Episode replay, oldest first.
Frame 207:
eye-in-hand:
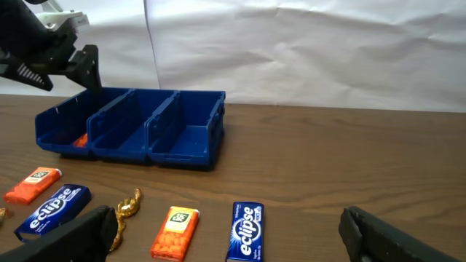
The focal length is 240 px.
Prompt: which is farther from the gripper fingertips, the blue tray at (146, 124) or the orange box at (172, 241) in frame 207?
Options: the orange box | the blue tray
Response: the blue tray

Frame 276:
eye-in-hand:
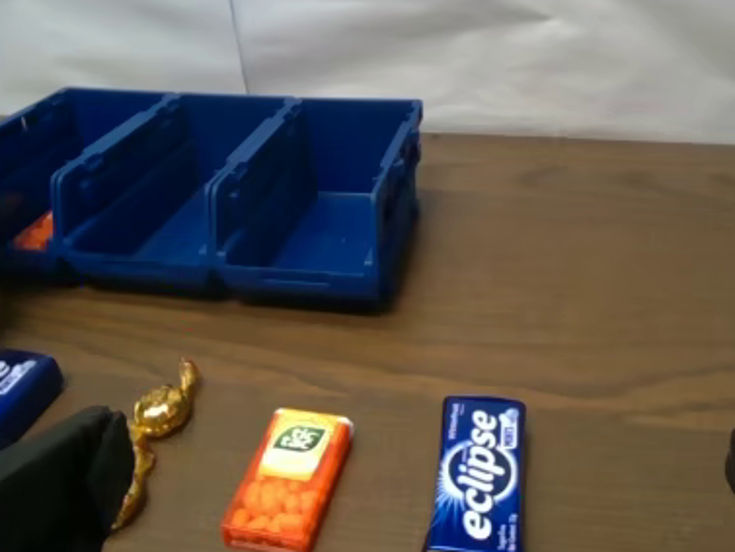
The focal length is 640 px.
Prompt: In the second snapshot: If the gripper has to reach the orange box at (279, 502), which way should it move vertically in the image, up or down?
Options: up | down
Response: down

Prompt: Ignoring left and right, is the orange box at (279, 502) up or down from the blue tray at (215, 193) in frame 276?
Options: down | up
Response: down

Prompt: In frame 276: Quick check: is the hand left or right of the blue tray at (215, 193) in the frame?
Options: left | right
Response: right

